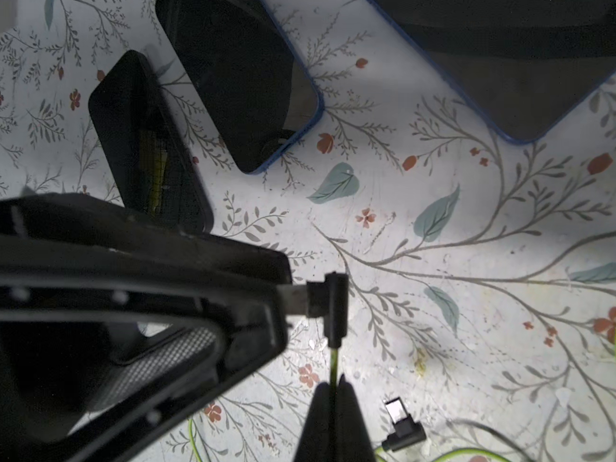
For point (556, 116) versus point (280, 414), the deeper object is point (280, 414).
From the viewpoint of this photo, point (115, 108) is 263 millimeters away.
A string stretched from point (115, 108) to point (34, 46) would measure 147 millimeters.
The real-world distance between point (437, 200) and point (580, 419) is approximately 116 millimeters.
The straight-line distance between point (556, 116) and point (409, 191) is 74 millimeters.
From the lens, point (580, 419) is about 140 millimeters away.
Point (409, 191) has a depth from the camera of 170 millimeters.
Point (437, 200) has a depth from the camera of 164 millimeters.
